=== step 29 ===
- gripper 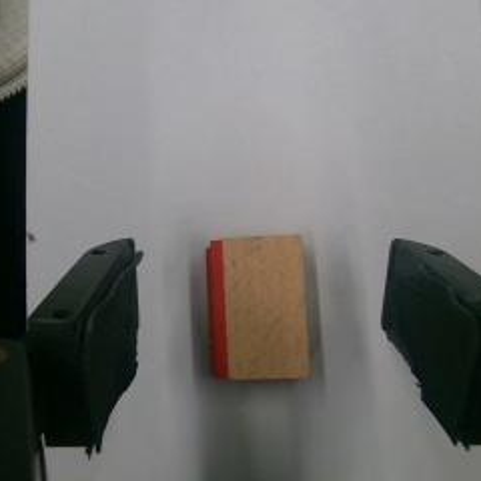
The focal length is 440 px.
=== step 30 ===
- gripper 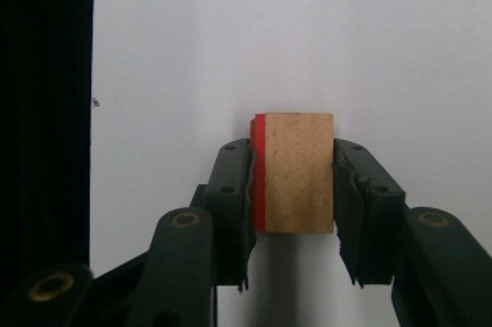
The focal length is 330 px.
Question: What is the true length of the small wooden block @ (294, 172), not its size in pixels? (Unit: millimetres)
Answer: About 30 millimetres.

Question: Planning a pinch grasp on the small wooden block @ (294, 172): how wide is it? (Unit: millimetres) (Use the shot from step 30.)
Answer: About 19 millimetres.

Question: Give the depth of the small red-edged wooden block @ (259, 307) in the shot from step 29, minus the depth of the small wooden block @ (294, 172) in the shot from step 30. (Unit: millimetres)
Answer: 26 millimetres.

